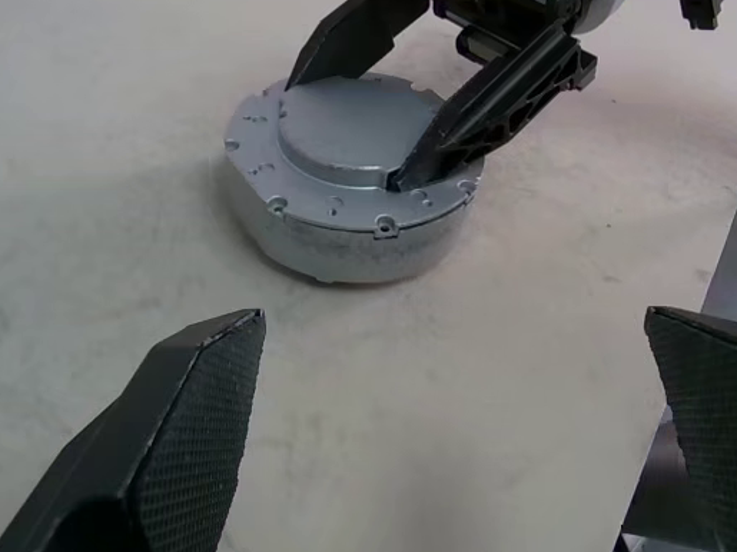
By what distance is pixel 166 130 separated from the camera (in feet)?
0.724

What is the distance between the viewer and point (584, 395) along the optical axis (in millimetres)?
163

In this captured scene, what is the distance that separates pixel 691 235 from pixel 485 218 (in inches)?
3.34

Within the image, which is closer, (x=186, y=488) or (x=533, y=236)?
(x=186, y=488)

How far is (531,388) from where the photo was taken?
0.533 feet

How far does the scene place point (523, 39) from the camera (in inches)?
7.44

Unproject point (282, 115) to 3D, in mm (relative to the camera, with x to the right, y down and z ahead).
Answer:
(-28, -54, 189)

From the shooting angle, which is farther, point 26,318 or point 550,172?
point 550,172

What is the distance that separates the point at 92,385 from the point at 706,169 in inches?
10.09

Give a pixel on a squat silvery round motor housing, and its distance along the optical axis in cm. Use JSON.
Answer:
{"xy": [324, 239], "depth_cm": 16.7}

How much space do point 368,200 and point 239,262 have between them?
1.85 inches

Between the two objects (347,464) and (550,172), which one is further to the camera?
(550,172)

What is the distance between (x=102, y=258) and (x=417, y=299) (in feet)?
0.324

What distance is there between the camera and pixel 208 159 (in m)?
0.213

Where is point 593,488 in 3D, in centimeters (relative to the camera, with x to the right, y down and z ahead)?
(5.8, 5.5, 14.3)

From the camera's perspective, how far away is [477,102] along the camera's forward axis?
16.6cm

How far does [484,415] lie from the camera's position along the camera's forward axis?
0.155 m

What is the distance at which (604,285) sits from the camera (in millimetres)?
193
